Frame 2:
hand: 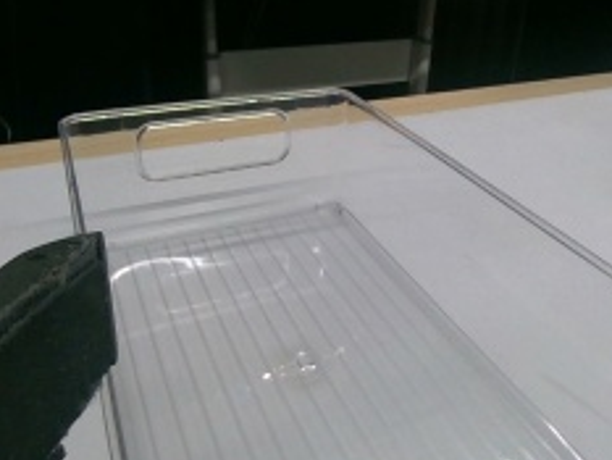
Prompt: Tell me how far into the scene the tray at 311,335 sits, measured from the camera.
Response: approx. 0.274 metres

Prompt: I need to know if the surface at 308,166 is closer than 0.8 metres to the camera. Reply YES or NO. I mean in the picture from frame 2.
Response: YES

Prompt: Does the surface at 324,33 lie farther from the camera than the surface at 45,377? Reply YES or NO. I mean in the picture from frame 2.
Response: YES

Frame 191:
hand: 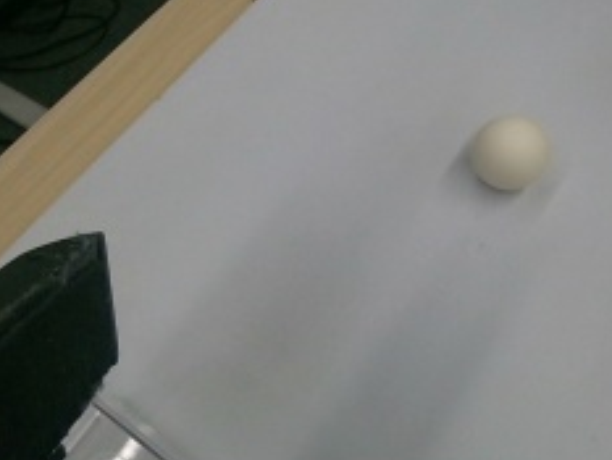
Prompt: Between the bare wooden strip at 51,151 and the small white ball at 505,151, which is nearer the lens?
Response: the small white ball

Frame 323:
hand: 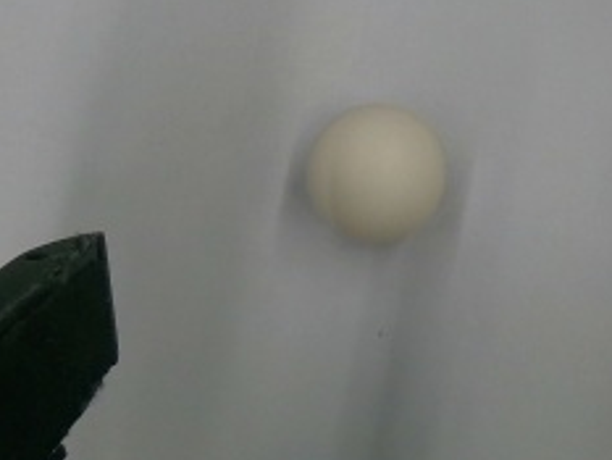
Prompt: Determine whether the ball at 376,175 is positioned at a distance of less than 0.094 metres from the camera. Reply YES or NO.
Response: NO

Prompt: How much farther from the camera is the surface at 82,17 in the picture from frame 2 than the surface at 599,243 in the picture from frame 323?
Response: 1.161 metres

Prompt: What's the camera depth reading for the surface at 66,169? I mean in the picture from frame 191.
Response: approx. 0.423 metres

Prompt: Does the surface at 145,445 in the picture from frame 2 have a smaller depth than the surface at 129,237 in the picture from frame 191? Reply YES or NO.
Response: YES

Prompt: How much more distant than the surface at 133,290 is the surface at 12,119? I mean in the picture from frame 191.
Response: approx. 1.191 metres

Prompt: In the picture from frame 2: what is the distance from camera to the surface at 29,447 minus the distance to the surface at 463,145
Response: approx. -0.401 metres

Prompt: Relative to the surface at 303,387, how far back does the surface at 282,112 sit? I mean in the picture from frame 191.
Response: approx. 0.093 metres

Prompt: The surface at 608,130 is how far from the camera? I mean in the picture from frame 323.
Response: approx. 0.177 metres

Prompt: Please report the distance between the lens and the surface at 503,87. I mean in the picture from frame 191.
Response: approx. 0.353 metres

